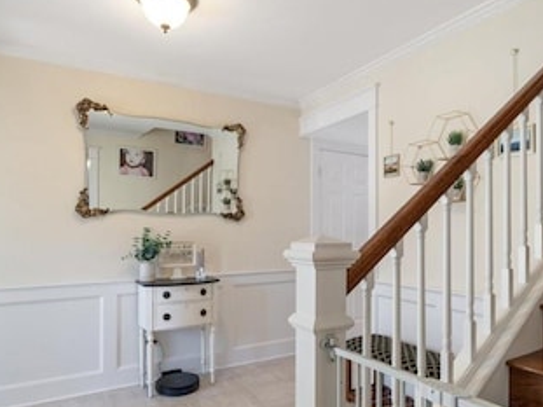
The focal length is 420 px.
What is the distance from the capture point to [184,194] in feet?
11.6

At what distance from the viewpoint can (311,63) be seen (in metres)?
3.18

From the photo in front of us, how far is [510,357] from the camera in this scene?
136 centimetres

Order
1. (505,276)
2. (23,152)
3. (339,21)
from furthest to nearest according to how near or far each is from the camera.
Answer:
(23,152), (339,21), (505,276)

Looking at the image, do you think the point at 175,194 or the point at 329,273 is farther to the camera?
the point at 175,194

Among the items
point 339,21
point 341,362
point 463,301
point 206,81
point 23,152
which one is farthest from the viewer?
point 206,81

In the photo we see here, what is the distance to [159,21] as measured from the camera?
236cm

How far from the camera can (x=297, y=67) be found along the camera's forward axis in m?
3.26

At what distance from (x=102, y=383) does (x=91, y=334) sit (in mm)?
367

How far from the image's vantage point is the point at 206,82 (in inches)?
141

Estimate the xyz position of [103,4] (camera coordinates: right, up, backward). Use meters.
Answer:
(-0.90, 1.08, -2.50)

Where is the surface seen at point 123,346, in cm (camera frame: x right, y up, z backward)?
(-109, -110, -319)

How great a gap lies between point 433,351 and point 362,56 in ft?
6.82

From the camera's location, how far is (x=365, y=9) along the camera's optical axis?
2429 mm

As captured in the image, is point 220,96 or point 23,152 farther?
point 220,96

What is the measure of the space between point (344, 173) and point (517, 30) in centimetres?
230

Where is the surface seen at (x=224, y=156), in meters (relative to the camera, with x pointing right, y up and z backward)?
(-0.37, 0.38, -3.66)

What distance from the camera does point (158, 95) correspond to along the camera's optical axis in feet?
11.4

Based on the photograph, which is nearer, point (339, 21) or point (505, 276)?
point (505, 276)

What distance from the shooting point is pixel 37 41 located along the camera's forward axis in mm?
2989

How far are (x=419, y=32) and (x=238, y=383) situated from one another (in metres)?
2.78

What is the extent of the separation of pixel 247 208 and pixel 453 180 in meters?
2.59

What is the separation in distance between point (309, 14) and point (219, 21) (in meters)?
0.55
